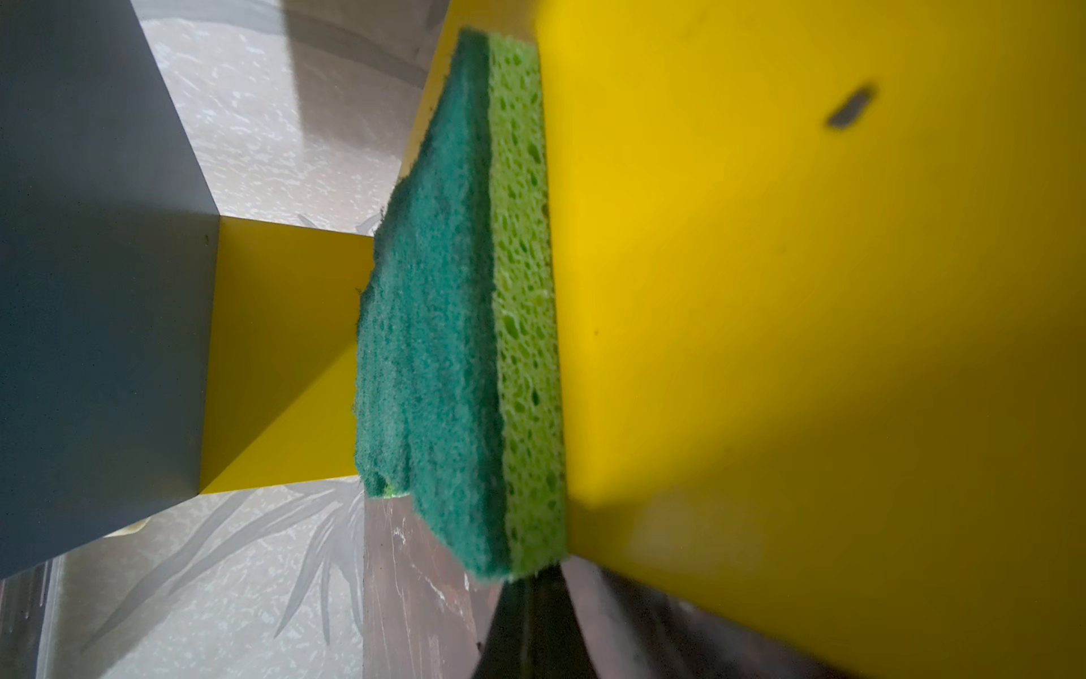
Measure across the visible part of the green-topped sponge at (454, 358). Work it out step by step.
Real size ≈ 10.7 cm
Opposite edges: (442, 93), (465, 566)
Apparent size = √((465 − 442)² + (566 − 93)²) = 474 px
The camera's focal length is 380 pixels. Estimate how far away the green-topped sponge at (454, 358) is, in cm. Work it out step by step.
Depth = focal length × real size ÷ apparent size = 380 × 10.7 ÷ 474 = 8.6 cm
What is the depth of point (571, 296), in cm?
8.1
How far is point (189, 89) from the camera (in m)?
0.297
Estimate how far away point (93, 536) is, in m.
0.142
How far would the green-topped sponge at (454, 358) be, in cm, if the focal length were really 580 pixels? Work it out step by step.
Depth = focal length × real size ÷ apparent size = 580 × 10.7 ÷ 474 = 13.1 cm
